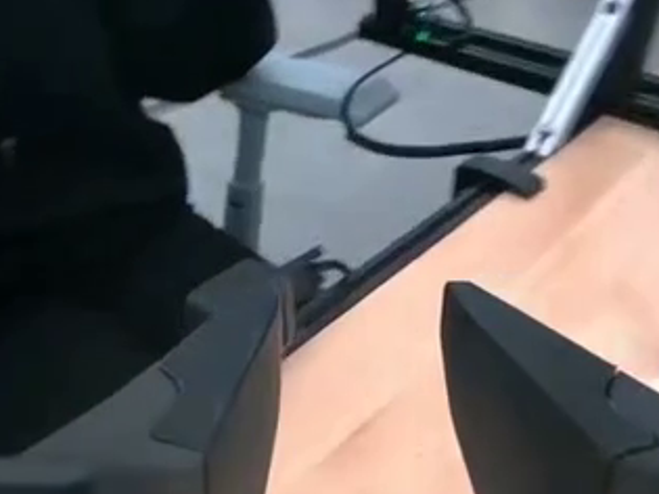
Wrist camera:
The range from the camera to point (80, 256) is 0.69 metres.
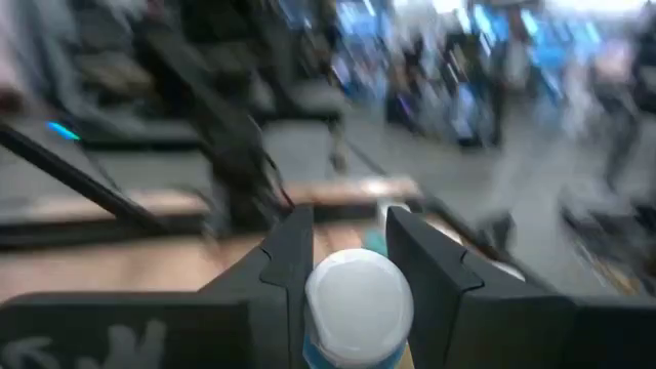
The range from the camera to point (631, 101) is 2.23 metres.
